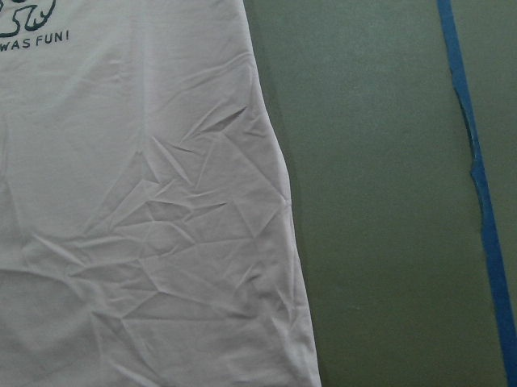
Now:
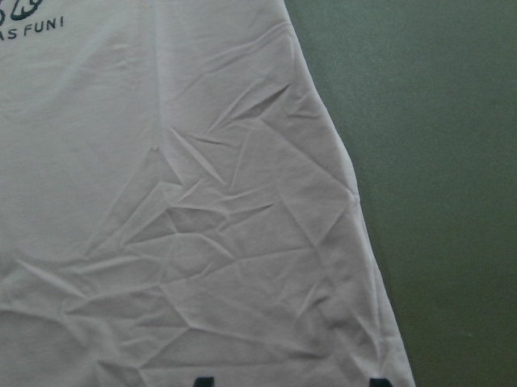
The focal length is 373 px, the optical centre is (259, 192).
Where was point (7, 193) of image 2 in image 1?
[24, 182]
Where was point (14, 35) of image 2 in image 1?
[27, 45]
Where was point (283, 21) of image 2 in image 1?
[246, 51]
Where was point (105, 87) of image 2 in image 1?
[102, 97]
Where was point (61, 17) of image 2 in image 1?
[67, 31]
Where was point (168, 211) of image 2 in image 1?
[147, 203]
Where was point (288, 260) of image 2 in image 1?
[234, 246]
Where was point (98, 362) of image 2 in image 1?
[92, 312]
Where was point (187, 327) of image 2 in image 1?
[157, 291]
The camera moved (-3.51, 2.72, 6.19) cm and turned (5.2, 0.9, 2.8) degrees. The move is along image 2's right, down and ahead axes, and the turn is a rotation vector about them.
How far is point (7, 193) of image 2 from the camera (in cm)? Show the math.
Match in image 1: (24, 182)
Lens distortion: small
With the camera's turn undone = (24, 182) rotated by (-5.2, -0.9, -2.8) degrees = (16, 228)
Parallax in y = 228 - 193 = 35 px
Pixels from centre = 228 - 192 = 36 px
Depth = (focal length · move down - pixels from centre · move ahead) / parallax = (373 · 2.72 - 36 · 6.19) / 35 = (1014.56 - 222.84) / 35 = 791.72 / 35 = 22.6 cm
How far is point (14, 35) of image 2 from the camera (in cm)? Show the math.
Match in image 1: (27, 45)
Lens distortion: small
With the camera's turn undone = (27, 45) rotated by (-5.2, -0.9, -2.8) degrees = (20, 93)
Parallax in y = 93 - 35 = 58 px
Pixels from centre = 93 - 192 = -99 px
Depth = (focal length · move down - pixels from centre · move ahead) / parallax = (373 · 2.72 - (-99) · 6.19) / 58 = (1014.56 - (-612.81)) / 58 = 1627.37 / 58 = 28.1 cm
